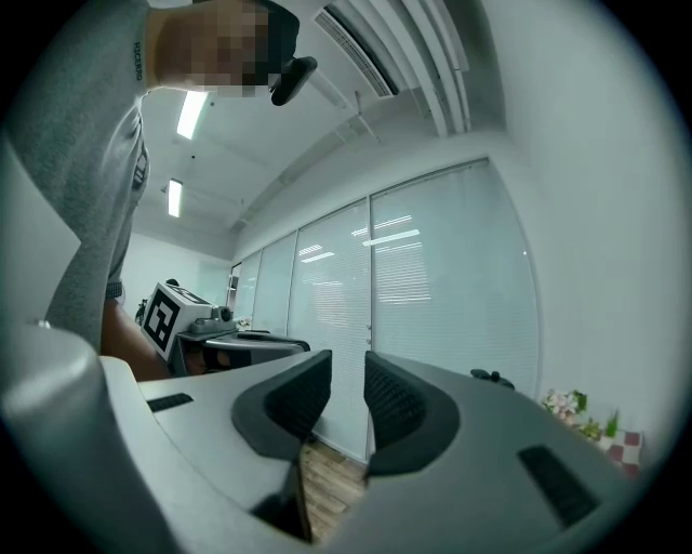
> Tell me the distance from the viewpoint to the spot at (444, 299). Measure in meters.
about 0.916 meters
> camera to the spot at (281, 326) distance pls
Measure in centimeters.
about 185.2 centimeters
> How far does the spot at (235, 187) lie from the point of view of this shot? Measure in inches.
about 100.0 inches
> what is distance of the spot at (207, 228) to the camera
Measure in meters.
about 3.456 meters
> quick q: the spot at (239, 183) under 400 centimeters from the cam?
yes
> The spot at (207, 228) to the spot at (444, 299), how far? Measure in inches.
about 203.4 inches
